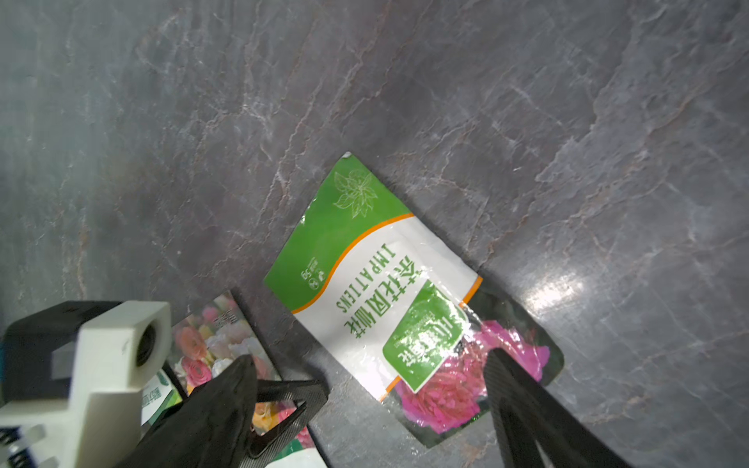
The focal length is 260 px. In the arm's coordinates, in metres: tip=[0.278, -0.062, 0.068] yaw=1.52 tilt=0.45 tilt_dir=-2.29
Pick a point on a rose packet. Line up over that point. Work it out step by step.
Rose packet: pixel (404, 314)
Where the gripper would land: (405, 305)
Gap right in the picture ≈ -0.001 m
Gap up in the picture ≈ -0.005 m
Picture right, in the arm's axes = (cos(yaw), sin(yaw)) = (cos(1.52), sin(1.52)) = (0.051, 0.999)
Picture up, in the arm's axes = (-sin(yaw), cos(yaw)) = (-0.999, 0.051)
Move = gap right · picture right + gap up · picture up = -0.001 · (0.051, 0.999) + (-0.005) · (-0.999, 0.051) = (0.005, -0.001) m
New position = tip + move = (0.278, -0.062) + (0.005, -0.001) = (0.283, -0.063) m
Length of the move = √(0.005² + (-0.001)²) = 0.005 m
Already lined up (within 0.02 m)? 0.005 < 0.02, so yes
